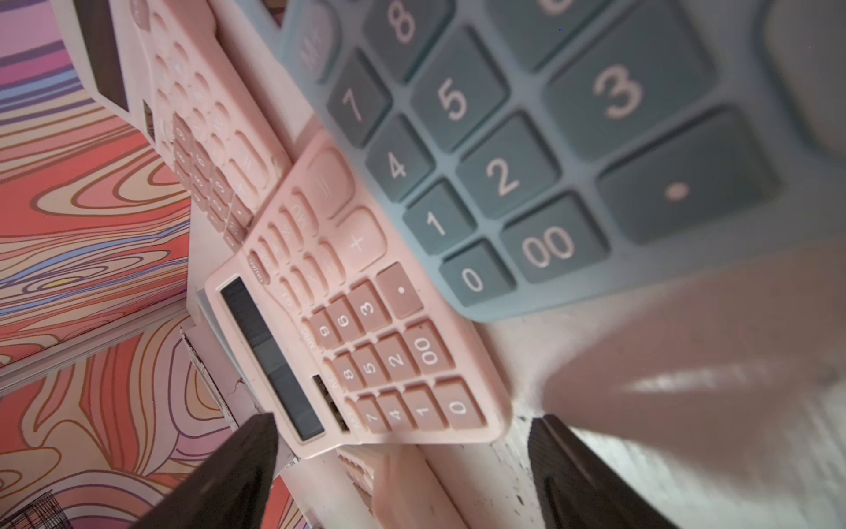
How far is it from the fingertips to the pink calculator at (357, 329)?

About 45 mm.

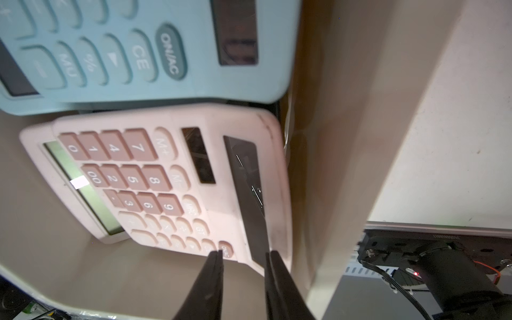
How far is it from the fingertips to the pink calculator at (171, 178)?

About 65 mm.

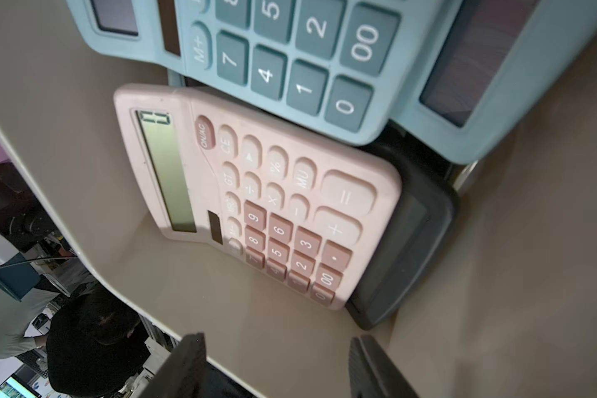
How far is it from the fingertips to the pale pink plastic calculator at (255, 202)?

About 81 mm.

